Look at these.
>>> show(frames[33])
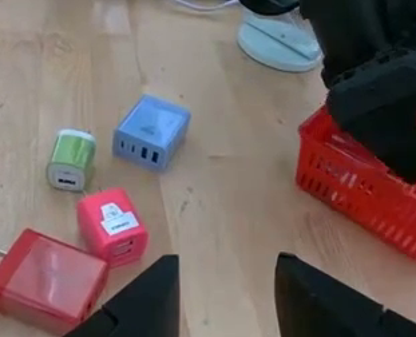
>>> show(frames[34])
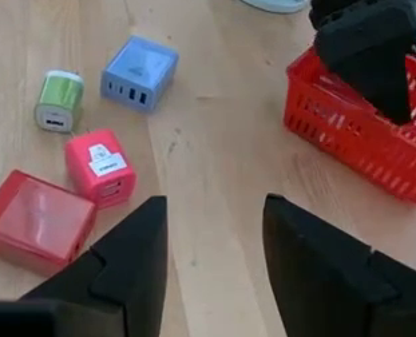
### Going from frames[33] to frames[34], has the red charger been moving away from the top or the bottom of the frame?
the bottom

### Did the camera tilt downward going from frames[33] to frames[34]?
yes

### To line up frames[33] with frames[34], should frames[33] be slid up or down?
up

